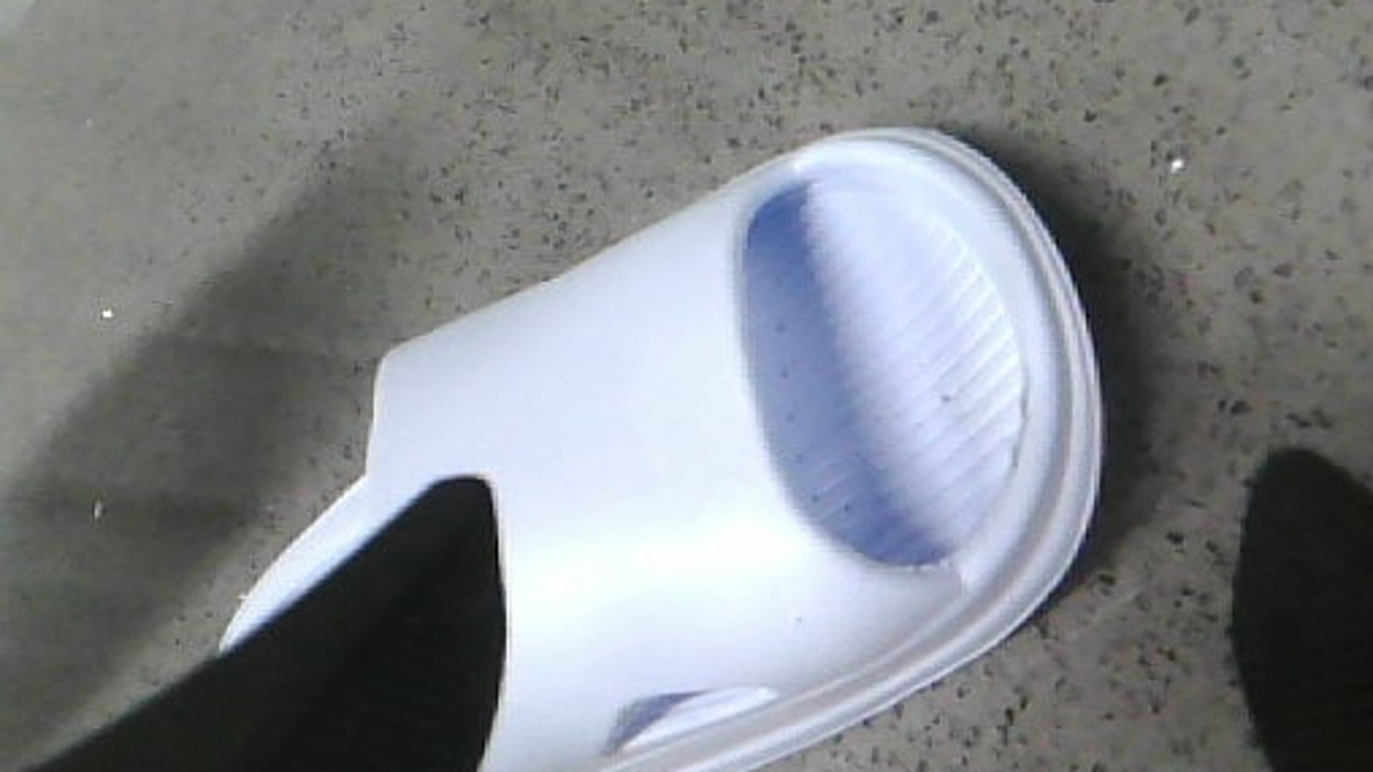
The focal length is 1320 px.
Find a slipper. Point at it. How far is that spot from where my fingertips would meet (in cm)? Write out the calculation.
Where the fingertips would meet: at (884, 558), depth ≈ 11.7 cm
Slipper: at (786, 442), depth ≈ 20.5 cm
Forward = object depth − fingertip depth = 20.5 − 11.7 = 8.8 cm
Right of the fingertips ≈ -1.5 cm
Down from the fingertips ≈ 0.6 cm
Distance = √(forward² + right² + down²) = √(8.8² + (-1.5)² + 0.6²) = 8.9 cm
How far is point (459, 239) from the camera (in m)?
0.346
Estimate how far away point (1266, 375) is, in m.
0.198
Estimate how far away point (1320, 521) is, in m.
0.099
